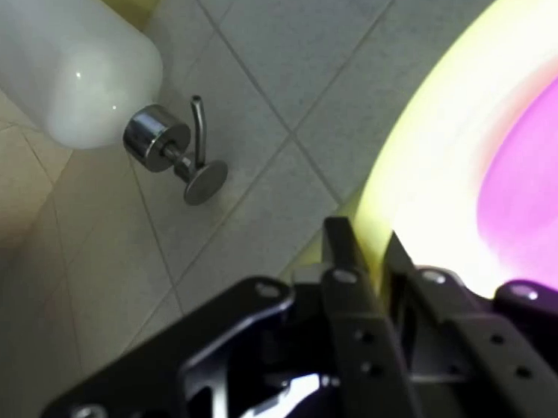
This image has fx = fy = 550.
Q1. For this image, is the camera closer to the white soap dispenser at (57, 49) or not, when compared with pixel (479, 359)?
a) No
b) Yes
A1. a)

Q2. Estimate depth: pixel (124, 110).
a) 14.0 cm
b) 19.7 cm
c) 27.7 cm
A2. c)

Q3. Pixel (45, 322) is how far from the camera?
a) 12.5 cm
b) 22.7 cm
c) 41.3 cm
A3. c)

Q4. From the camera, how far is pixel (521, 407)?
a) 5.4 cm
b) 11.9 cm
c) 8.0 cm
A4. c)

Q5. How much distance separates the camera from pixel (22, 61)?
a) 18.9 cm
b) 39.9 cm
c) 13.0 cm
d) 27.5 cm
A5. d)

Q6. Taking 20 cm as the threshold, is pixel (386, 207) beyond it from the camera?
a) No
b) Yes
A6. a)

